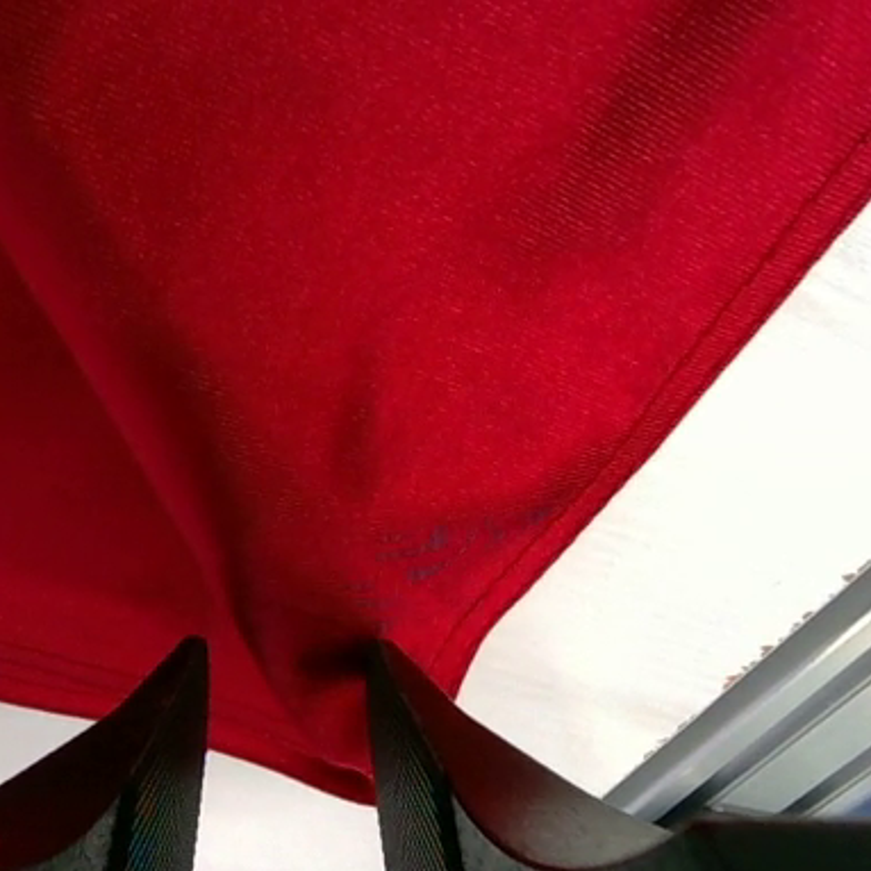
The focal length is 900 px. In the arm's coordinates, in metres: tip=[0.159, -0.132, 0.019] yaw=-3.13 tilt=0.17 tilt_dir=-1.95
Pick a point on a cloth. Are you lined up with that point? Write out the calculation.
Cloth: pixel (37, 339)
Spot straight below the gripper: (284, 655)
Gap right in the picture ≈ -0.031 m
Gap up in the picture ≈ 0.056 m
Picture right, in the arm's axes = (cos(yaw), sin(yaw)) = (cos(-3.13), sin(-3.13)) = (-1.000, -0.012)
Picture up, in the arm's axes = (-sin(yaw), cos(yaw)) = (0.012, -1.000)
Move = gap right * picture right + gap up * picture up = -0.031 * (-1.000, -0.012) + 0.056 * (0.012, -1.000) = (0.032, -0.056) m
New position = tip + move = (0.159, -0.132) + (0.032, -0.056) = (0.191, -0.188) m
Distance to move = sqrt(0.032^2 + (-0.056)^2) = 0.064 m
Lined up (within 0.02 m)? 0.064 >= 0.02, so no
